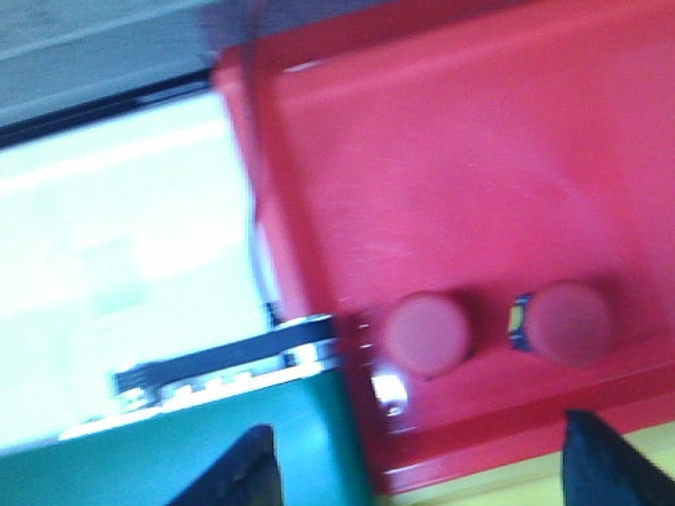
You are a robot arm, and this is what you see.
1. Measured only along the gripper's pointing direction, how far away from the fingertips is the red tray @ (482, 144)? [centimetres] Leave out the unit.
27.5
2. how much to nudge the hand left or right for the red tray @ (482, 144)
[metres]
right by 0.033
